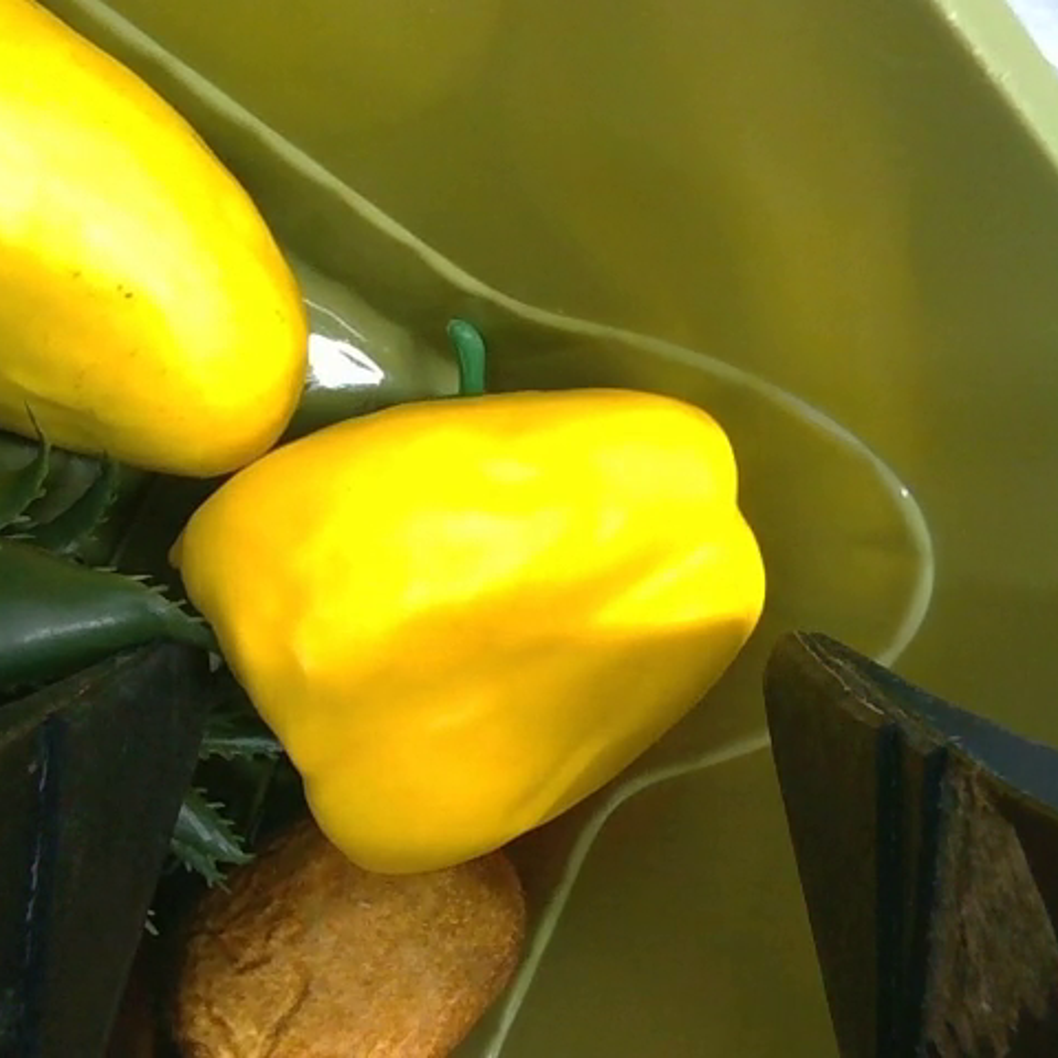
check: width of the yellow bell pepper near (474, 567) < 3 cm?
no
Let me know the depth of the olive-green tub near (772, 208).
The distance from the camera to the olive-green tub near (772, 208) is 13.1 cm.
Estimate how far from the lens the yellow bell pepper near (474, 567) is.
Seen from the camera, the yellow bell pepper near (474, 567) lies at a depth of 13.1 cm.
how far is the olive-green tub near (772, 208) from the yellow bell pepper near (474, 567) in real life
Going straight from the yellow bell pepper near (474, 567) to the olive-green tub near (772, 208) covers 6.4 cm.
